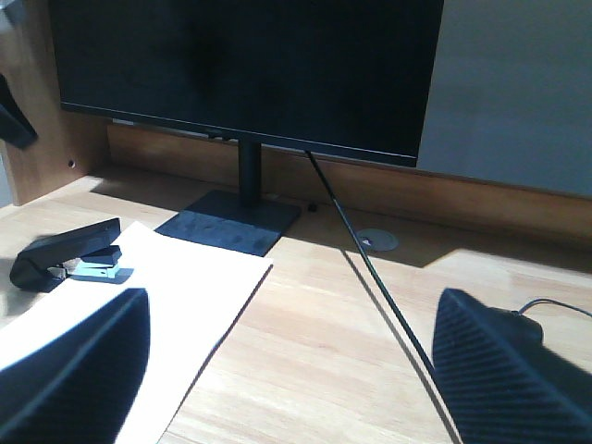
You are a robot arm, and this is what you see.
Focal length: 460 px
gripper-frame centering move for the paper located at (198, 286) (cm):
left: 10.9, down: 21.5
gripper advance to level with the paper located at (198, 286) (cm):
37.9
